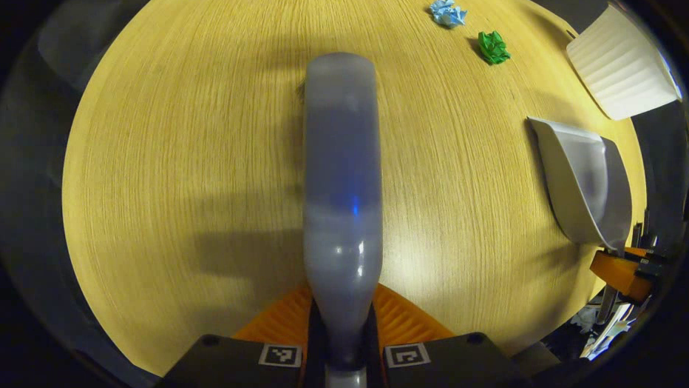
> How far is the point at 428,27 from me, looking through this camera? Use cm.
18.8 cm
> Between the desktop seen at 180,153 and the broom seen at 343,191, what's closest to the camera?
The broom
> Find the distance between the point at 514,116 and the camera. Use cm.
18.6 cm
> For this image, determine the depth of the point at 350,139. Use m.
0.102 m
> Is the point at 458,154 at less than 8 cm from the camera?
No
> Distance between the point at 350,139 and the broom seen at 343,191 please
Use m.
0.026 m
